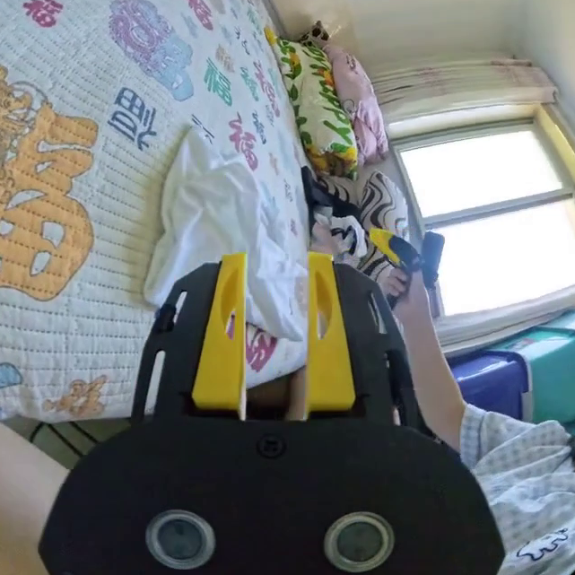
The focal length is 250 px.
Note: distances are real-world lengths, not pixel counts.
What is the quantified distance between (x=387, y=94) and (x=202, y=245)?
6.928 feet

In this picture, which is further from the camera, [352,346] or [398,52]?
[398,52]

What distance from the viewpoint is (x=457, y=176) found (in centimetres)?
155.0

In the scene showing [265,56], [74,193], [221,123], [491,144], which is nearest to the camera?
[74,193]

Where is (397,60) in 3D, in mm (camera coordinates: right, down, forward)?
(1041, -1990, 1532)

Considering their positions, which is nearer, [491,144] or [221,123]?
[221,123]

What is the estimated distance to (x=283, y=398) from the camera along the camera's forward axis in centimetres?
64.3

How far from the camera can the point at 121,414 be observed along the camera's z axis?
0.197 metres

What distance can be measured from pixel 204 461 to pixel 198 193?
0.977 ft

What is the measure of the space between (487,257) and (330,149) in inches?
50.67

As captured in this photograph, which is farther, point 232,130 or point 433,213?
point 433,213

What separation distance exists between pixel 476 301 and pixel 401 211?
0.836 meters

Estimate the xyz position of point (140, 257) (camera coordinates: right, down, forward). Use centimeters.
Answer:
(-14.0, -2.4, 21.3)

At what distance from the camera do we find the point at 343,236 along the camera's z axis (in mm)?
882

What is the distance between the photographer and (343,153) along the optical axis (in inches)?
46.22

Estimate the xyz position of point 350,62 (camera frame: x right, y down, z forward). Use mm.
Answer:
(430, -1431, 1174)

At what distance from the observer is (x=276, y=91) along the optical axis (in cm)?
83.3

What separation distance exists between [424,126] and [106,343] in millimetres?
2306

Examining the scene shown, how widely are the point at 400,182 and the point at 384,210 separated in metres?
0.627

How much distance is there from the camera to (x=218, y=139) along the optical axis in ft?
1.190

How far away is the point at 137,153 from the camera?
20.8cm

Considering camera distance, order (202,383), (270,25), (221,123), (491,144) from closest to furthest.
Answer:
(202,383)
(221,123)
(270,25)
(491,144)

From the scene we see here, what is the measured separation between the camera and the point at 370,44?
56.59 inches
